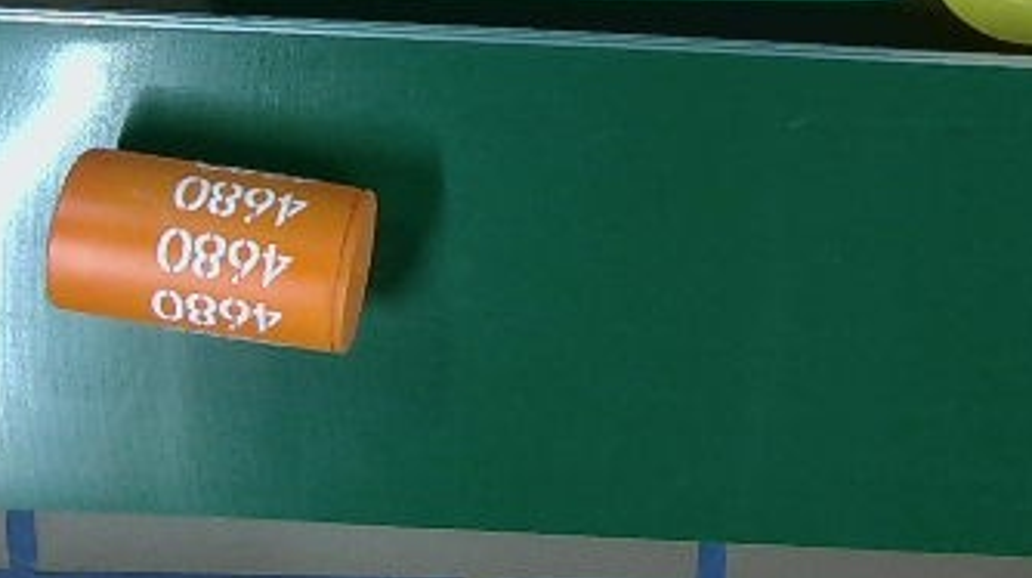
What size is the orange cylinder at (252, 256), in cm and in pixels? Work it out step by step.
Actual span ≈ 8.6 cm
Opposite edges: (54, 223), (365, 275)
Span in pixels = sqrt((365 - 54)^2 + (275 - 223)^2) = 315 px
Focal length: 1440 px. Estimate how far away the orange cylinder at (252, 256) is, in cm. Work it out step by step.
Distance = focal length * actual span / span in pixels = 1440 * 8.6 / 315 = 39.3 cm
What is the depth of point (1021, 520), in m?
0.427
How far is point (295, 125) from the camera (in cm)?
41.3
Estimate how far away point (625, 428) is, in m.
0.425
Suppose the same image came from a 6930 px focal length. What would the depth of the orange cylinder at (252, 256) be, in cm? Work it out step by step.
Distance = focal length * actual span / span in pixels = 6930 * 8.6 / 315 = 189.2 cm
